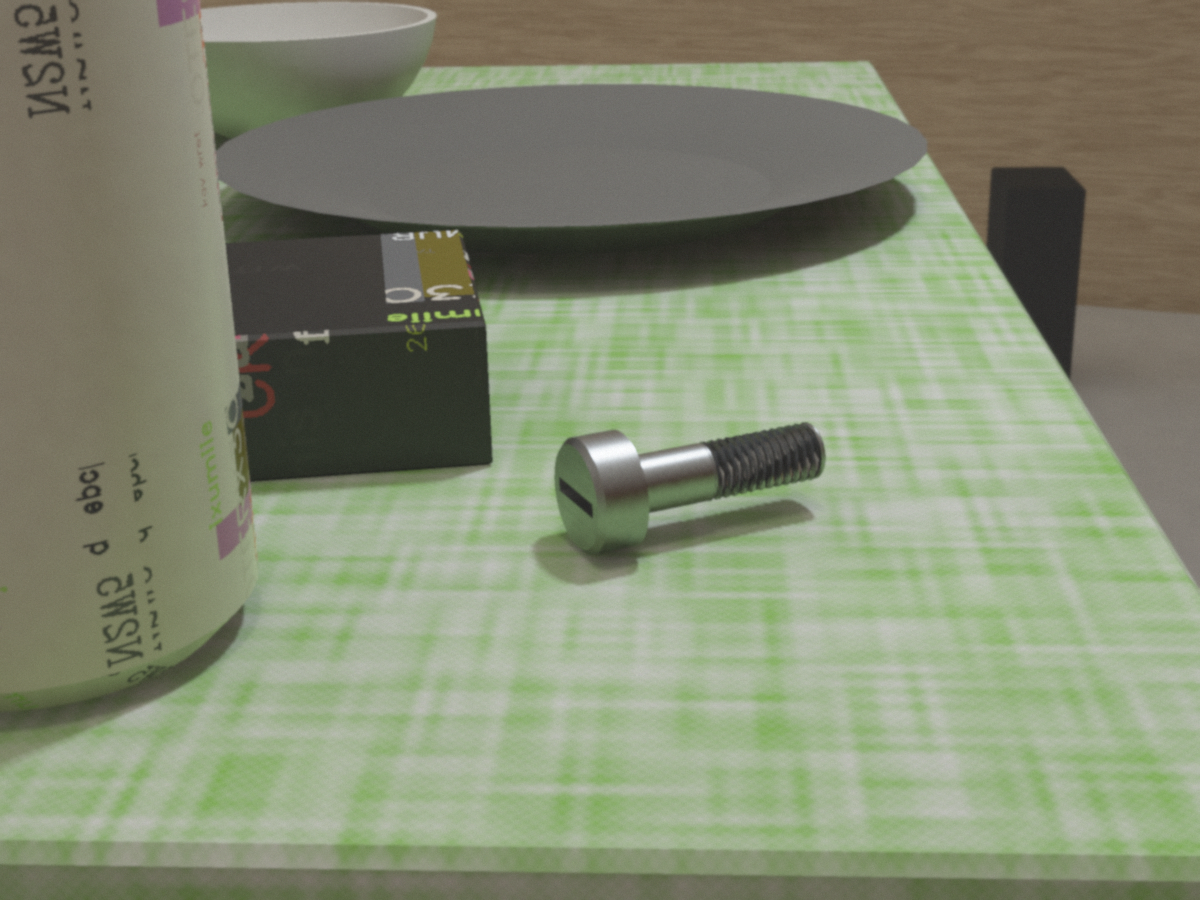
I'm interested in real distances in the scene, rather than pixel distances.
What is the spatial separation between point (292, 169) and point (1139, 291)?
2868 mm

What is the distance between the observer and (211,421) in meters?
0.229

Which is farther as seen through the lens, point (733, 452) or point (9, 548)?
point (733, 452)

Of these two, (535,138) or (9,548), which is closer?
(9,548)

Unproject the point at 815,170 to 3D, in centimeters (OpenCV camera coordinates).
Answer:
(6.3, -8.1, 49.2)

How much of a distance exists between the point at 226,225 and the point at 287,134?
0.056 metres

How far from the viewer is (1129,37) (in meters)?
2.990

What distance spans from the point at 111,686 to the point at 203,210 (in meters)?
0.065

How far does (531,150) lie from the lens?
0.553 m

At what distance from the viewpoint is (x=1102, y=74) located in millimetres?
3027

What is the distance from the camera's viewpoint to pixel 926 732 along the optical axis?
0.217m

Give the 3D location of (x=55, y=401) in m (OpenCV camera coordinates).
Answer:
(-0.067, -0.006, 0.209)

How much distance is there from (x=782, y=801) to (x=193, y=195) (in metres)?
0.107

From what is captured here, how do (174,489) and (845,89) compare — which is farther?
(845,89)

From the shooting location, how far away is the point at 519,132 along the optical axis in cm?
56.1

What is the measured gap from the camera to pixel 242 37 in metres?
0.643

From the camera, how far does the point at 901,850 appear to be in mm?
193
